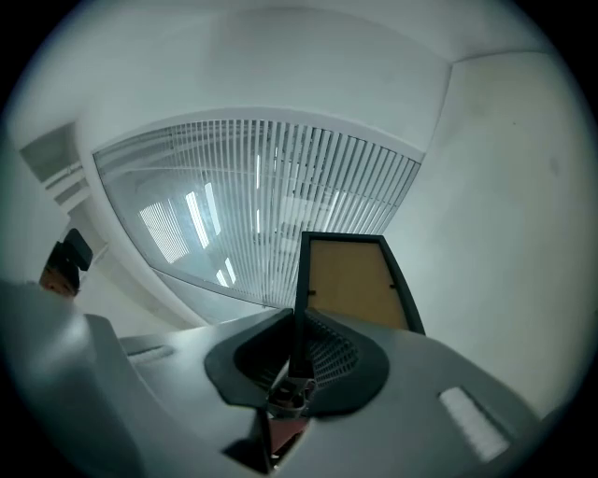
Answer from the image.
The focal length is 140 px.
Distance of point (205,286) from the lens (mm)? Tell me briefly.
The distance between the lens and point (205,286) is 932 millimetres.

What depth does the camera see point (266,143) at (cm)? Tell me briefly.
In camera coordinates, point (266,143) has a depth of 35.3 centimetres.

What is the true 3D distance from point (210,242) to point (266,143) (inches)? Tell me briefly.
From point (210,242) to point (266,143) it is 20.7 inches.

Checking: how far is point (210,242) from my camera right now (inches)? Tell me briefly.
Relative to the camera, point (210,242) sits at a depth of 24.7 inches.

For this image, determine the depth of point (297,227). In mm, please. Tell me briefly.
Point (297,227) sits 530 millimetres from the camera.

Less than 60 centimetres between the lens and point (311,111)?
yes

